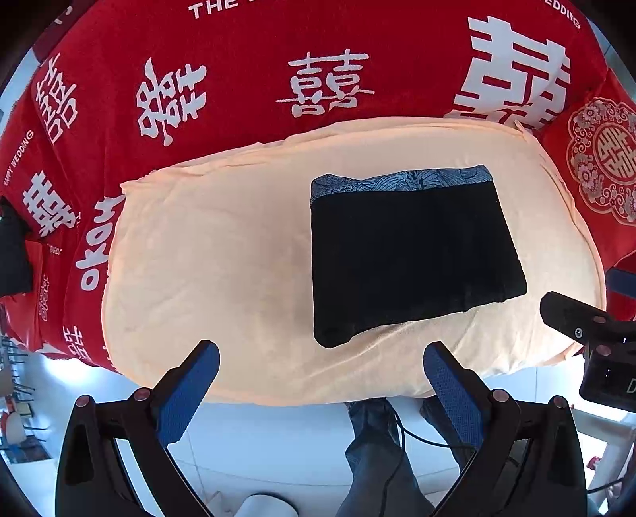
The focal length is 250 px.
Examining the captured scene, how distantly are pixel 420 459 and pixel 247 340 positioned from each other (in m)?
0.830

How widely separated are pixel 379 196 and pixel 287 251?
16.8cm

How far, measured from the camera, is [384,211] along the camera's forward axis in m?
0.292

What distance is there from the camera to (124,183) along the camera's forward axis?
47.7 cm

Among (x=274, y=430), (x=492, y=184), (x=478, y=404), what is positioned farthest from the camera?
(x=274, y=430)

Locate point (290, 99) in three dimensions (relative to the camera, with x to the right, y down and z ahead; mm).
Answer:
(-56, -328, 386)

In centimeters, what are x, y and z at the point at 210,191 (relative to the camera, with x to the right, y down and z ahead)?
(-21.8, -15.9, 43.9)

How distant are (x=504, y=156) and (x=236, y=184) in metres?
0.564

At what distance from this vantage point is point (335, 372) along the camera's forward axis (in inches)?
13.29

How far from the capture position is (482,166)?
0.894ft

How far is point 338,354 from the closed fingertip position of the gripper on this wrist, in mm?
226

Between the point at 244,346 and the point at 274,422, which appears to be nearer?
the point at 244,346

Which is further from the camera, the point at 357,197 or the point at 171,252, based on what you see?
the point at 171,252

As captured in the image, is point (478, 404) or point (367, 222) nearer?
point (478, 404)

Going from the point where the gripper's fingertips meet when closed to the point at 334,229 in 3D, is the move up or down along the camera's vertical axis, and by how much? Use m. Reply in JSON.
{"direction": "up", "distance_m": 0.085}

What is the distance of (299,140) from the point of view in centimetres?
45.5

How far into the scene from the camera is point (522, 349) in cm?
29.9

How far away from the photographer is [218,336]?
1.193 feet

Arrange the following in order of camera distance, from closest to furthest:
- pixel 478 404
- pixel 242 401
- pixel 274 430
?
pixel 478 404 → pixel 242 401 → pixel 274 430

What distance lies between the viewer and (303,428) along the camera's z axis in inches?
28.44

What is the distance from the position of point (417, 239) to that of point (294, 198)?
0.231 metres

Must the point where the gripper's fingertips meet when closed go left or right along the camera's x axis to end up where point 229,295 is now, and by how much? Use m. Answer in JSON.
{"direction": "left", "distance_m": 0.146}

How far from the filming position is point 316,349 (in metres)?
0.347

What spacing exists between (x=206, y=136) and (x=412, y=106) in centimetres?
43.9

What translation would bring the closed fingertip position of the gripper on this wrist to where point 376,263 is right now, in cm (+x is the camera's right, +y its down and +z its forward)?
(6.5, -4.3, 14.7)

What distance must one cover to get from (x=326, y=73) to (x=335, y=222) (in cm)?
30.1

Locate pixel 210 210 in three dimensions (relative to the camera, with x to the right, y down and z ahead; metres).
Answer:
(-0.207, -0.113, 0.425)
